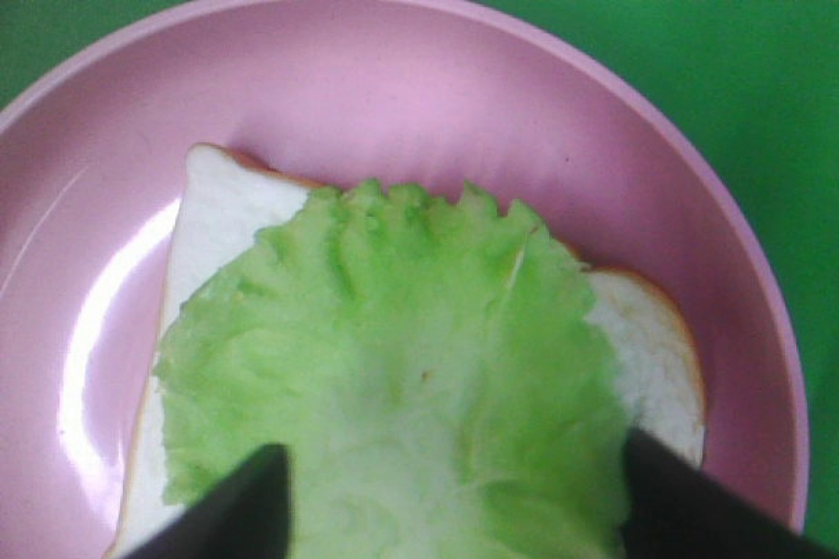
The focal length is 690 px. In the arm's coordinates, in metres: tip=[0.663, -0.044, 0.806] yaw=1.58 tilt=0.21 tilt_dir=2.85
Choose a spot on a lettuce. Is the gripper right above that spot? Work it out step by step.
Lettuce: pixel (400, 359)
Spot straight below the gripper: (429, 424)
Offset right in the image: about -0.007 m
Offset up in the image: about 0.014 m
Image right, in the arm's axes = (cos(yaw), sin(yaw)) = (cos(1.58), sin(1.58)) = (-0.009, 1.000)
Image up, in the arm's axes = (-sin(yaw), cos(yaw)) = (-1.000, -0.009)
Move = offset right * image right + offset up * image up = -0.007 * (-0.009, 1.000) + 0.014 * (-1.000, -0.009) = (-0.014, -0.007) m
New position = tip + move = (0.663, -0.044) + (-0.014, -0.007) = (0.649, -0.051) m
Distance to move = sqrt((-0.014)^2 + (-0.007)^2) = 0.016 m
Lined up (within 0.02 m)? 0.016 < 0.02, so yes
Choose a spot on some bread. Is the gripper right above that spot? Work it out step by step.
Bread: pixel (220, 209)
Spot straight below the gripper: (429, 424)
Offset right in the image: about -0.047 m
Offset up in the image: about 0.045 m
Image right, in the arm's axes = (cos(yaw), sin(yaw)) = (cos(1.58), sin(1.58)) = (-0.009, 1.000)
Image up, in the arm's axes = (-sin(yaw), cos(yaw)) = (-1.000, -0.009)
Move = offset right * image right + offset up * image up = -0.047 * (-0.009, 1.000) + 0.045 * (-1.000, -0.009) = (-0.045, -0.047) m
New position = tip + move = (0.663, -0.044) + (-0.045, -0.047) = (0.618, -0.091) m
Distance to move = sqrt((-0.045)^2 + (-0.047)^2) = 0.065 m
Lined up (within 0.02 m)? 0.065 >= 0.02, so no
